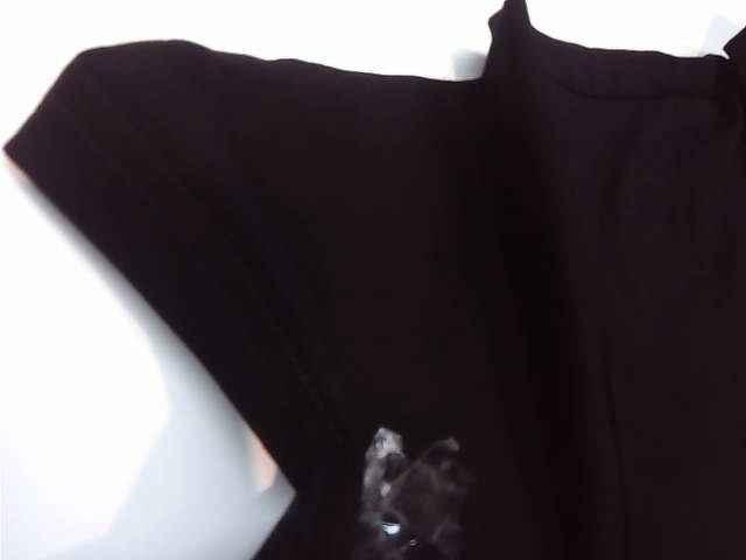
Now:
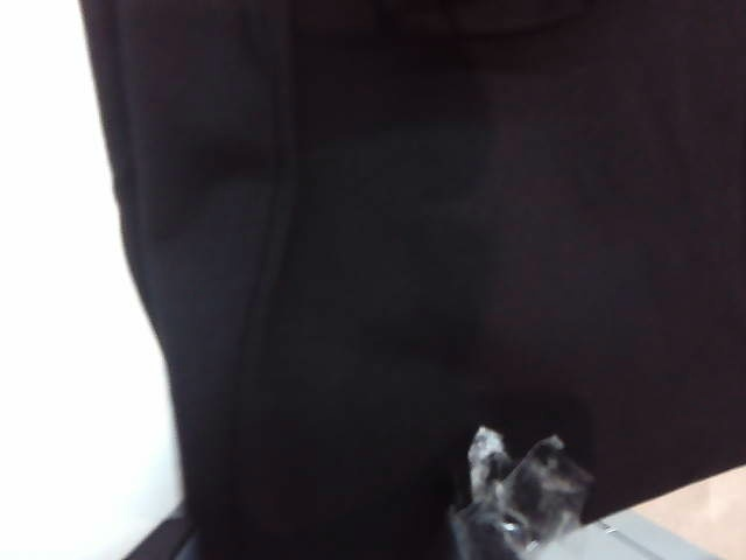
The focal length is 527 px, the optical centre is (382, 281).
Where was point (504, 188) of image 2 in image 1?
out of view
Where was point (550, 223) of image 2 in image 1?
out of view
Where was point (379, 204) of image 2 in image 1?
out of view
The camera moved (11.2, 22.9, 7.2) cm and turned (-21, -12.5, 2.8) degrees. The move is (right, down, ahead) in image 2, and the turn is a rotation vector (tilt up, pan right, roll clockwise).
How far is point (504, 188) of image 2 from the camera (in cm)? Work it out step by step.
Match in image 1: out of view, so can't triangulate
Depth by eye ≈ 11.4 cm
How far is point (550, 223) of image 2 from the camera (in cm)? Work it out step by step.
Match in image 1: out of view, so can't triangulate
Depth by eye ≈ 11.8 cm
